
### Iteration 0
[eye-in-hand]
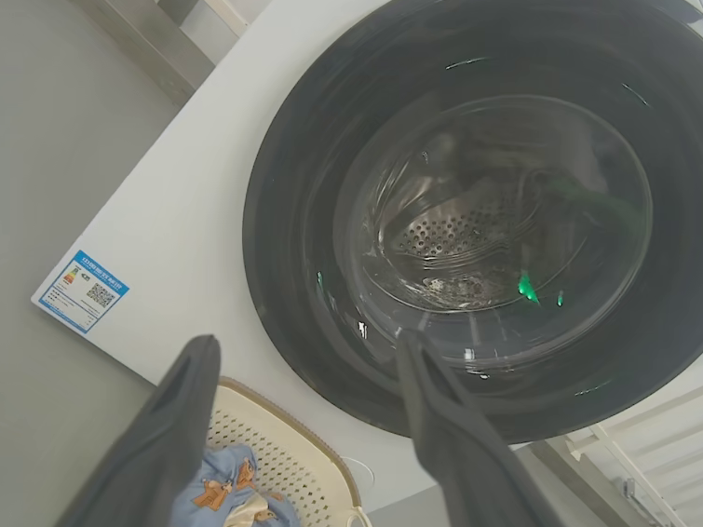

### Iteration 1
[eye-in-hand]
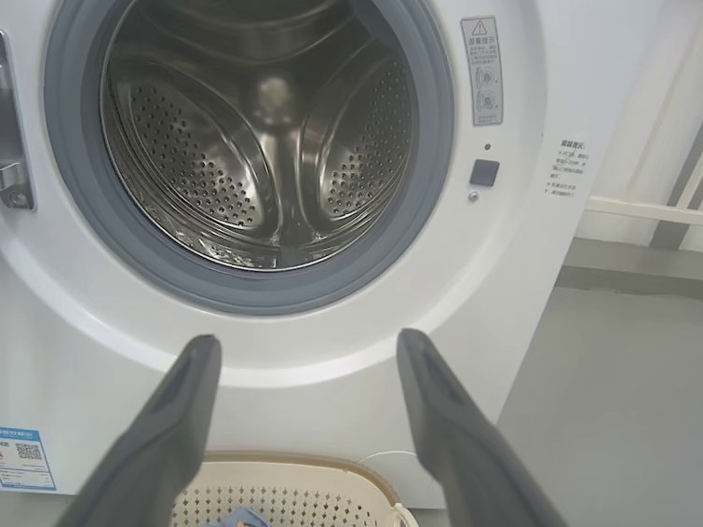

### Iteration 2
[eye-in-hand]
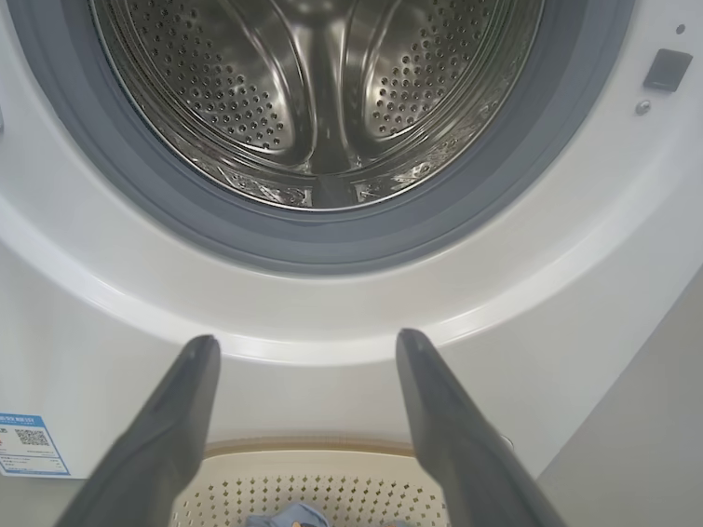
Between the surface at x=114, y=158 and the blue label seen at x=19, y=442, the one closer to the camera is the surface at x=114, y=158.
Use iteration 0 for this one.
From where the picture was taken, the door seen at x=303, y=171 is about 417 mm away.
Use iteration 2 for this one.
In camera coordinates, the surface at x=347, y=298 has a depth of 362 mm.
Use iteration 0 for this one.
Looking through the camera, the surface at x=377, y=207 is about 492 mm away.
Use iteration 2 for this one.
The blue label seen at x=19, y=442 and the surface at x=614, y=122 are 560 mm apart.
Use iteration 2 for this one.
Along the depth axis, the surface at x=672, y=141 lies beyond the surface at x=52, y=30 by 68 mm.
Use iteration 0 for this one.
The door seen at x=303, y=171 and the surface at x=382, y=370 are 246 mm apart.
